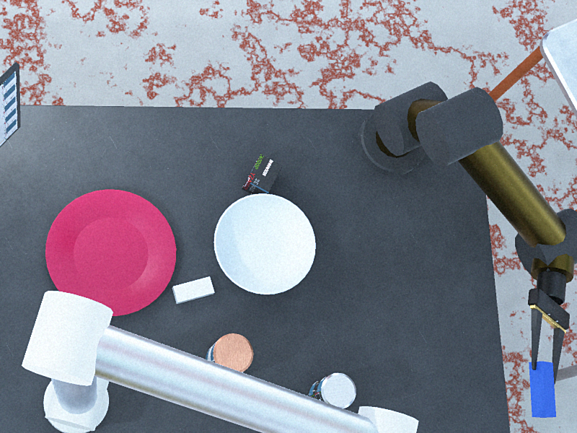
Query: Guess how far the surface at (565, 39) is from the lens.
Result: 2.83 meters.
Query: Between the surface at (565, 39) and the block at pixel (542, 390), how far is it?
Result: 0.96 meters.
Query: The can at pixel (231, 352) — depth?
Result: 2.18 meters.
